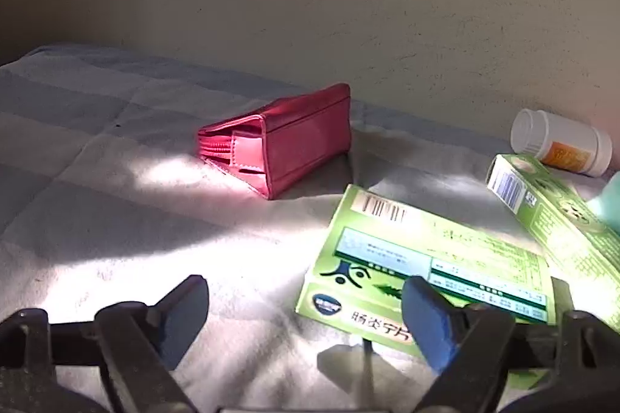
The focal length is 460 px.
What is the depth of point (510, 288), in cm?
20.3
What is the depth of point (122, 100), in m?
0.359
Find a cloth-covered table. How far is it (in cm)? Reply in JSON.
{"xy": [11, 183], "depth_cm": 24.7}
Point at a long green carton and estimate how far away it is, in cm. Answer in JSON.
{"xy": [595, 256], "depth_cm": 23.5}
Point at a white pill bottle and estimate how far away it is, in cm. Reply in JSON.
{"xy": [561, 143], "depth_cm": 38.2}
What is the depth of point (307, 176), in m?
0.309
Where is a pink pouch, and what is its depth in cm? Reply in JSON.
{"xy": [282, 146], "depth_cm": 27.8}
